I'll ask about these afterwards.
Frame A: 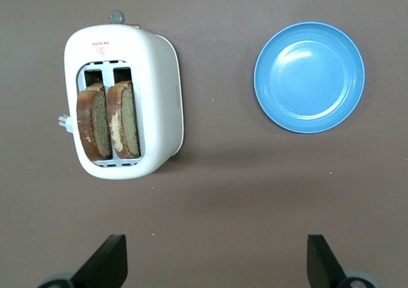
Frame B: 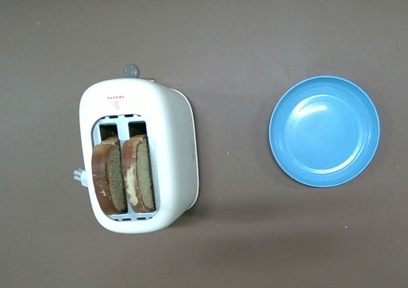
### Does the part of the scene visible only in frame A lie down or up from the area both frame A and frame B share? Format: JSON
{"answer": "down"}

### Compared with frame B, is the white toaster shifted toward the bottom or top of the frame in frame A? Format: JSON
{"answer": "top"}

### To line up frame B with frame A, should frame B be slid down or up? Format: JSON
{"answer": "up"}

